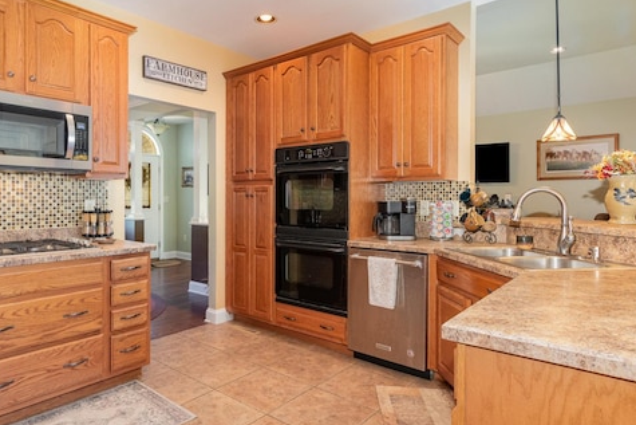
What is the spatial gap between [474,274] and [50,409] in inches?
99.9

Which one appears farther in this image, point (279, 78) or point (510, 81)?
point (510, 81)

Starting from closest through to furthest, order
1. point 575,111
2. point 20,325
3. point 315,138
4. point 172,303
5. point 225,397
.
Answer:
1. point 20,325
2. point 225,397
3. point 315,138
4. point 172,303
5. point 575,111

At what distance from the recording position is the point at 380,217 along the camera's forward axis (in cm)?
323

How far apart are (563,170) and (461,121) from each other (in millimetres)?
3576

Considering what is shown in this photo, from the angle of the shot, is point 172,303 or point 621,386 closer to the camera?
point 621,386

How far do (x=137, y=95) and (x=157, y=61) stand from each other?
0.36 meters

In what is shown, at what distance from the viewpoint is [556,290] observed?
1458mm

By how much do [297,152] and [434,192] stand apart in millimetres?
1158

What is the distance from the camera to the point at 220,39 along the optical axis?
372 cm

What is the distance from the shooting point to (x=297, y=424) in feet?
7.10

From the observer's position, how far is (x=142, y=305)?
2.53m

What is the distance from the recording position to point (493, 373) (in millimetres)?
966

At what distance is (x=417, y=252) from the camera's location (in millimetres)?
2824

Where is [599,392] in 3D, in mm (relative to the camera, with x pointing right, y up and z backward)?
(561, -363, -866)

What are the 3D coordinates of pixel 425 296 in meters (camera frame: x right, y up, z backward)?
(0.70, -0.57, -2.77)

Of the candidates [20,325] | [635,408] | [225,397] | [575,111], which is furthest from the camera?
[575,111]

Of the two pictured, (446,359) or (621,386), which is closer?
(621,386)

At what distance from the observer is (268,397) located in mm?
2444

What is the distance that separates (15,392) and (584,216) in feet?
21.4

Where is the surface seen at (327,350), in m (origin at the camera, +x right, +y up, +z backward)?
(0.06, -1.12, -3.27)

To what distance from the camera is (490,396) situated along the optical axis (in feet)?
3.17

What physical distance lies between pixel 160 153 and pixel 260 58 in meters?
4.34
